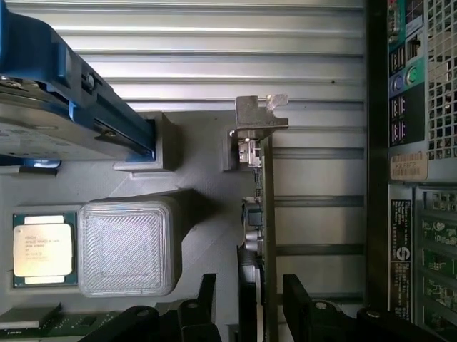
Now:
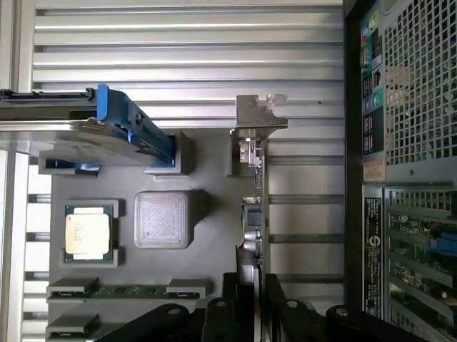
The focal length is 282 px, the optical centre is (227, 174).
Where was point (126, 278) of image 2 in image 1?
[95, 303]
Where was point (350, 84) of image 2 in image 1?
[373, 58]
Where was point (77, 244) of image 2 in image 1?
[30, 263]
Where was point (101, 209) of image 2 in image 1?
[61, 217]
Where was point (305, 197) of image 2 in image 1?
[316, 198]
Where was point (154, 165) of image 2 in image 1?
[130, 159]
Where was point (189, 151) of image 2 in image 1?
[174, 141]
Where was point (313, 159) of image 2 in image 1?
[326, 152]
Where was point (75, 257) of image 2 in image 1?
[27, 281]
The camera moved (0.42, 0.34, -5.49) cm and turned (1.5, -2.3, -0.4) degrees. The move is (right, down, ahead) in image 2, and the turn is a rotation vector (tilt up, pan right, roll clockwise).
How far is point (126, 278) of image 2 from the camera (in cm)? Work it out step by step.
Match in image 1: (95, 303)
Lens distortion: small
Without the rotation = (95, 303) rotated by (-1.5, 2.3, 0.4) degrees = (106, 309)
Parallax in y = 309 − 278 = 31 px
Pixels from centre = 309 − 174 = 135 px
Depth = (focal length × move down − pixels from centre × move ahead) ÷ parallax = (282 × 0.34 − 135 × (-5.49)) ÷ 31 = (95.88 − (-741.15)) ÷ 31 = 837.03 ÷ 31 = 27.0 cm
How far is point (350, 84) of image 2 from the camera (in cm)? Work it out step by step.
Match in image 1: (373, 58)
Lens distortion: small
Without the rotation = (373, 58) rotated by (-1.5, 2.3, 0.4) degrees = (387, 65)
Parallax in x = 387 − 350 = 37 px
Pixels from centre = 387 − 227 = 160 px
Depth = (focal length × move right − pixels from centre × move ahead) ÷ parallax = (282 × 0.42 − 160 × (-5.49)) ÷ 37 = (118.44 − (-878.4)) ÷ 37 = 996.84 ÷ 37 = 26.9 cm
